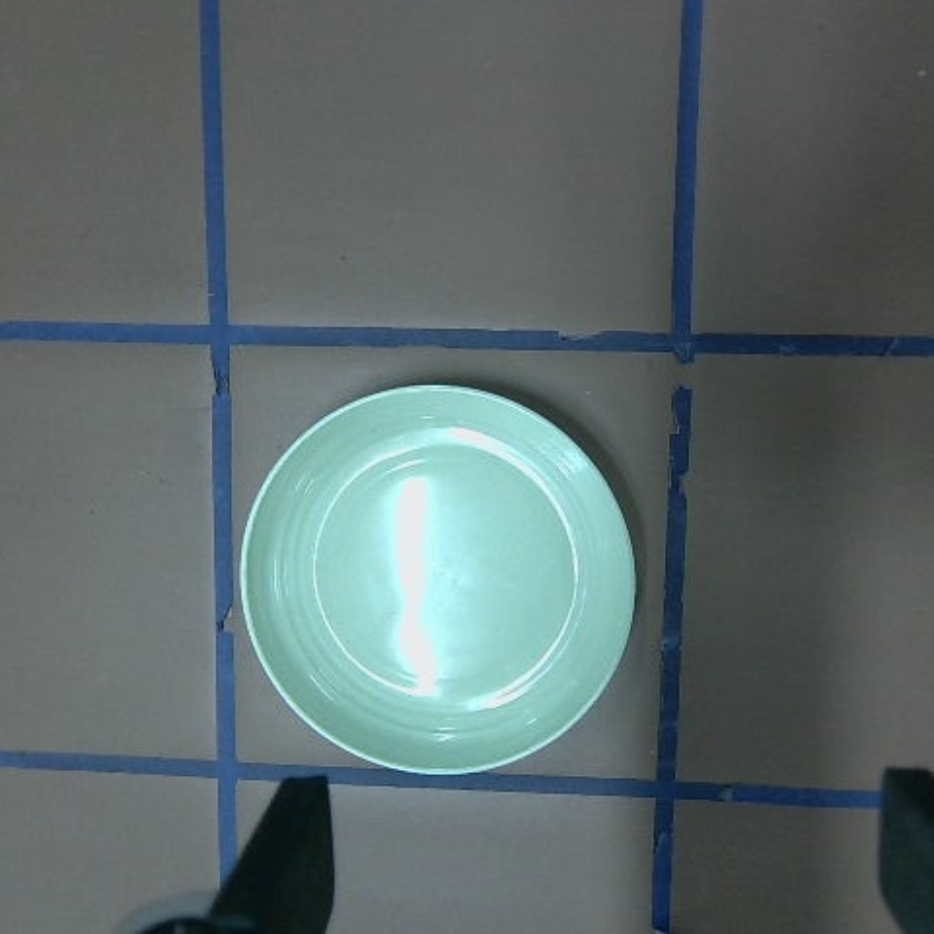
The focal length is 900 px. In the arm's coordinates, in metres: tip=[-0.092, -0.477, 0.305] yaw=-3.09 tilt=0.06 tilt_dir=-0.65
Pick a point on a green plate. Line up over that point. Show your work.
Green plate: pixel (434, 578)
Spot straight below the gripper: (585, 534)
Error right in the picture: about -0.081 m
Error up in the picture: about -0.023 m
Picture right, in the arm's axes = (cos(yaw), sin(yaw)) = (cos(-3.09), sin(-3.09)) = (-0.999, -0.052)
Picture up, in the arm's axes = (-sin(yaw), cos(yaw)) = (0.052, -0.999)
Move = error right * picture right + error up * picture up = -0.081 * (-0.999, -0.052) + (-0.023) * (0.052, -0.999) = (0.080, 0.027) m
Target = tip + move = (-0.092, -0.477) + (0.080, 0.027) = (-0.012, -0.450) m
Length of the move = sqrt(0.080^2 + 0.027^2) = 0.084 m
Lined up before the move (within 0.02 m)? 0.084 >= 0.02, so no
